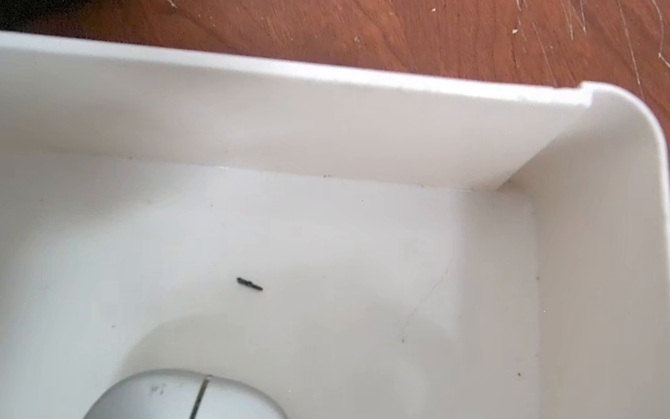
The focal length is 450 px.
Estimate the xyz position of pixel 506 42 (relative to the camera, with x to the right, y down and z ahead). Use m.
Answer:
(0.091, -0.081, 0.234)

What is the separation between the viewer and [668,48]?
0.23 metres

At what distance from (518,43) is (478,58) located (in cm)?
2.4

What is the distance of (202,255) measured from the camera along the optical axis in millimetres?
170

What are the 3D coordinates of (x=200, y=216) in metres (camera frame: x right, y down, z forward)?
(-0.050, 0.003, 0.174)

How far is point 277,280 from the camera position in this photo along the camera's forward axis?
0.17 meters

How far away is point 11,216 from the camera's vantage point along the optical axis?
0.561 ft

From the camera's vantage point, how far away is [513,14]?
0.24 metres

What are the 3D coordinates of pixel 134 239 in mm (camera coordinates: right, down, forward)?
(-72, 11, 171)

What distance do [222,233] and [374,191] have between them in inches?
2.38

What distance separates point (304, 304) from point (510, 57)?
0.16 meters

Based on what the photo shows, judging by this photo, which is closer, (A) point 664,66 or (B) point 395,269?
(B) point 395,269

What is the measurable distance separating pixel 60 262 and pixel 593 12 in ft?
0.89

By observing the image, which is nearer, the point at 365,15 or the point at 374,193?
the point at 374,193

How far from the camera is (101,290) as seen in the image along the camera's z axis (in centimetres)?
16.5

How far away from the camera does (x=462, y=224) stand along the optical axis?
182 mm

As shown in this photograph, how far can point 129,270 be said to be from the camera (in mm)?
167

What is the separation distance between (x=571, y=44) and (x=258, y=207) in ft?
0.60

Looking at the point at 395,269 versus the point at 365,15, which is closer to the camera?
the point at 395,269

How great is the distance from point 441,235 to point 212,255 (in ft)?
0.29

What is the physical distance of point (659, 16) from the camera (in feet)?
0.77
